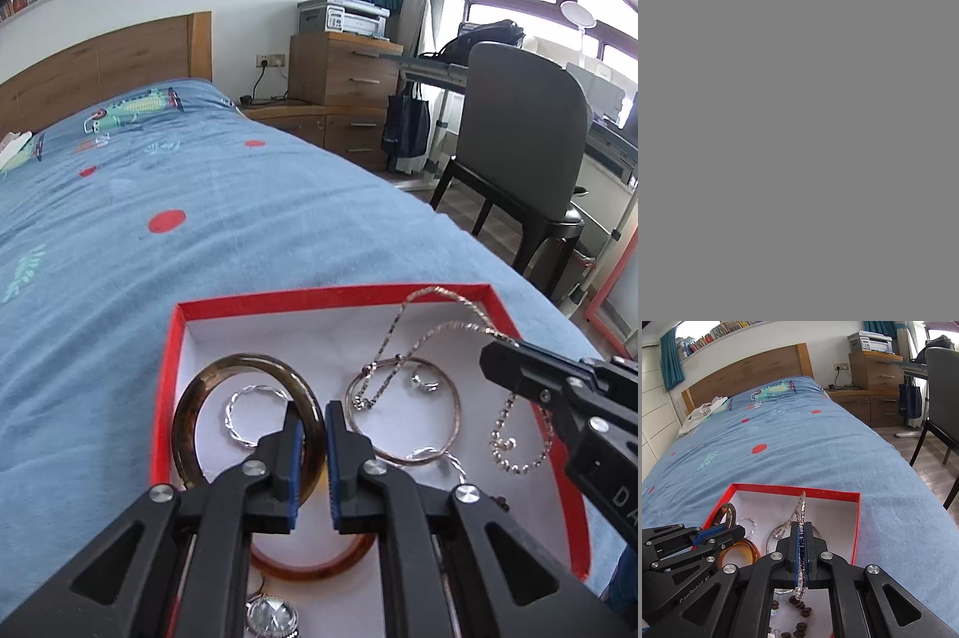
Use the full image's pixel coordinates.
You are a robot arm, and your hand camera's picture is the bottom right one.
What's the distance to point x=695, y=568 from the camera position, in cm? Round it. 7 cm
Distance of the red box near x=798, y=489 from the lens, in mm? 190 mm
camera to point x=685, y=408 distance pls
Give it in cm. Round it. 141 cm
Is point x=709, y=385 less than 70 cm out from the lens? no
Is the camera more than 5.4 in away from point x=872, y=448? yes
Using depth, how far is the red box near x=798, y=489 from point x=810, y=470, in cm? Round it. 8 cm
